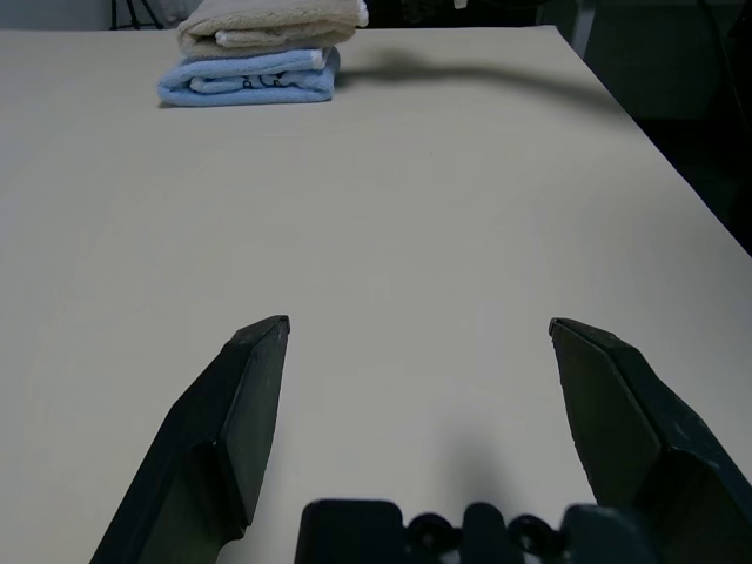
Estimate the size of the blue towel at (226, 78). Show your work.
Real size ≈ 17.5 cm
Opposite edges: (159, 81), (334, 75)
Size in pixels = √((334 − 159)² + (81 − 75)²) = 175 px
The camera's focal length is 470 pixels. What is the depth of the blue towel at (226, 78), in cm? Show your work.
Distance = focal length × real size ÷ size in pixels = 470 × 17.5 ÷ 175 = 47.0 cm
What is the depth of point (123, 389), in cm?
20.3
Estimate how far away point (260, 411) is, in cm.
9.9
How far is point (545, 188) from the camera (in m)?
0.333
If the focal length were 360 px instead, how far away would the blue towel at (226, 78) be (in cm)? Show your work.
Distance = focal length × real size ÷ size in pixels = 360 × 17.5 ÷ 175 = 36.0 cm
